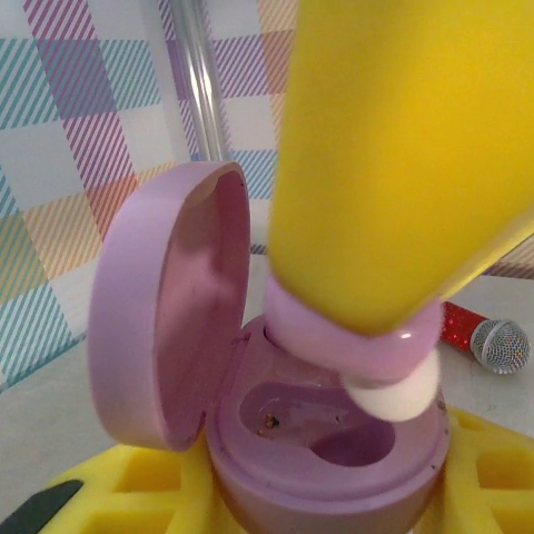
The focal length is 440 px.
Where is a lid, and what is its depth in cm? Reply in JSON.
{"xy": [180, 306], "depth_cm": 7.3}
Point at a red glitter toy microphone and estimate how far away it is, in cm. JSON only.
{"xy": [496, 344], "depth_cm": 40.0}
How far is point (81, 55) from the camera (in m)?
0.545
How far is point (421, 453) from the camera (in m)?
0.060
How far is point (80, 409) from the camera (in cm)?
42.5
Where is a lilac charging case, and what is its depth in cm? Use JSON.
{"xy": [304, 462], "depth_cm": 5.9}
